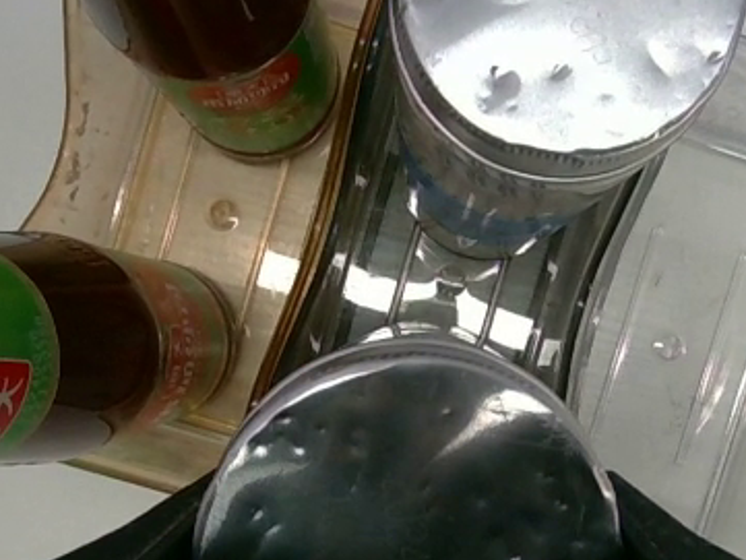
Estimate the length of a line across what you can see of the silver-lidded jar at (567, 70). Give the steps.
Actual size ≈ 5.2 cm
Edge pixels: (399, 70), (724, 70)
Apparent size = 724 − 399 = 325 px
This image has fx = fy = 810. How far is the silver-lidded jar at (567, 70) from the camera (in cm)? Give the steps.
Distance = focal length × actual size / apparent size = 810 × 5.2 / 325 = 13.0 cm
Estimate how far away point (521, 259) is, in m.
0.277
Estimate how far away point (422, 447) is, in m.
0.107
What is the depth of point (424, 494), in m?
0.106
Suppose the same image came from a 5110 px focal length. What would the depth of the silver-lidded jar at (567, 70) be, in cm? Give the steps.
Distance = focal length × actual size / apparent size = 5110 × 5.2 / 325 = 81.8 cm
